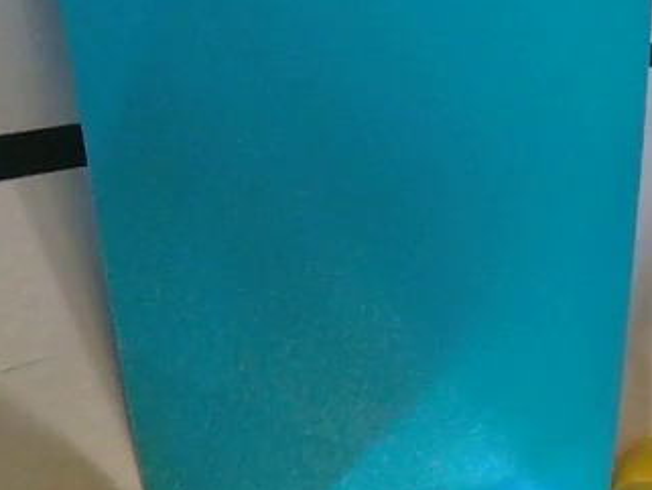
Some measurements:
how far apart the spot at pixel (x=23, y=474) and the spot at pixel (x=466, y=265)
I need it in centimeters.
6.1cm

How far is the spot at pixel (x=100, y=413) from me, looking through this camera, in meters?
0.084m

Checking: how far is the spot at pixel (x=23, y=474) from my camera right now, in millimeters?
79mm

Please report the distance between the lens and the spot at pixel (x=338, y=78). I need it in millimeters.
92mm

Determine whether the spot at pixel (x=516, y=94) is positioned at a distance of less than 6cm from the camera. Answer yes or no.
no

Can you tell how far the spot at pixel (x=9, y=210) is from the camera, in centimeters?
7.5cm

